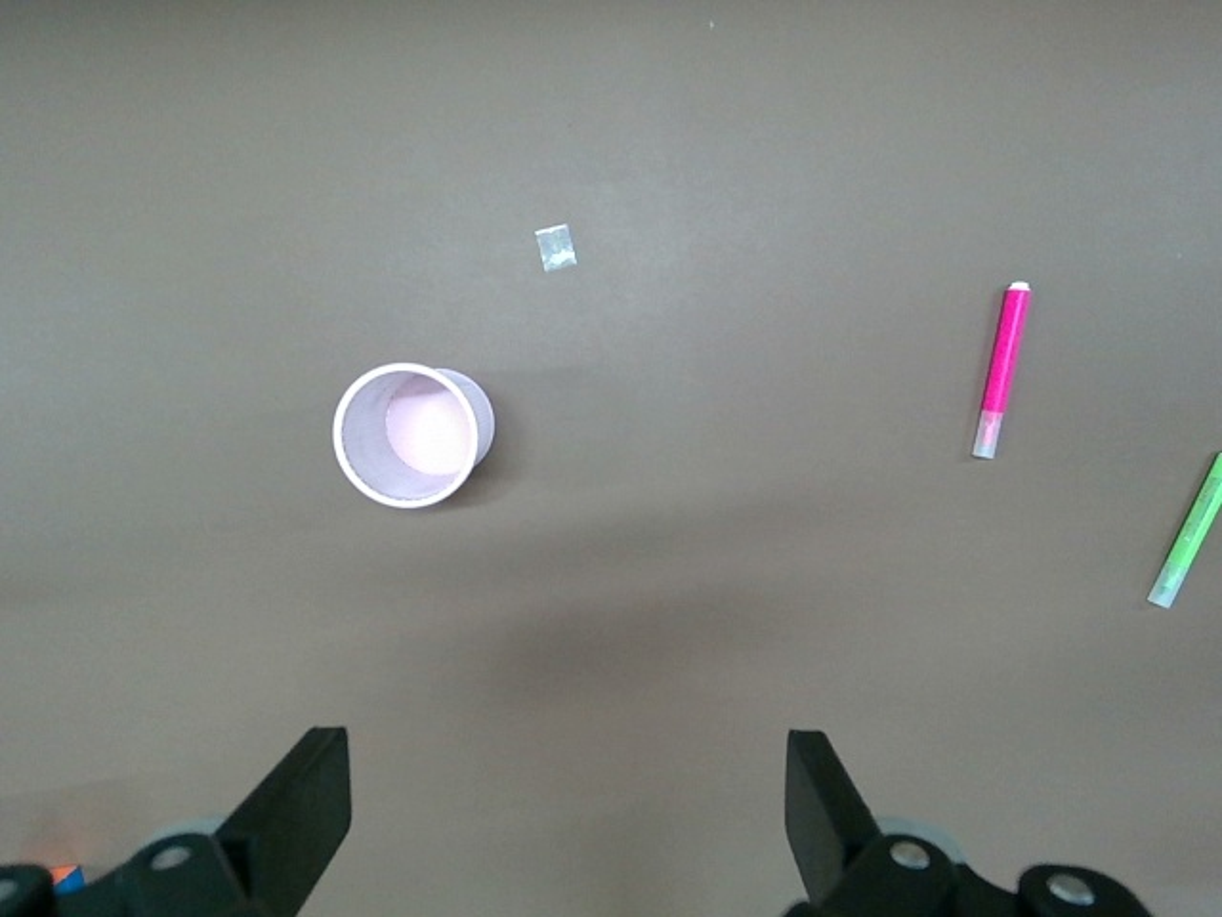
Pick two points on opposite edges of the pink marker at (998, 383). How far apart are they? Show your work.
Actual size ≈ 12.7 cm
Endpoints: (984, 456), (1020, 282)
Apparent size = √((1020 - 984)² + (456 - 282)²) = 178 px
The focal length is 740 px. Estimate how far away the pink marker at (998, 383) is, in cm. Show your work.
Distance from the camera = focal length · actual size / apparent size = 740 · 12.7 / 178 = 52.8 cm
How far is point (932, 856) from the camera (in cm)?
10.3
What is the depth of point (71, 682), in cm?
57.1
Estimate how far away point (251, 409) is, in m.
0.538
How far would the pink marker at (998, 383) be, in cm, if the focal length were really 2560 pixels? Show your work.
Distance from the camera = focal length · actual size / apparent size = 2560 · 12.7 / 178 = 182.7 cm
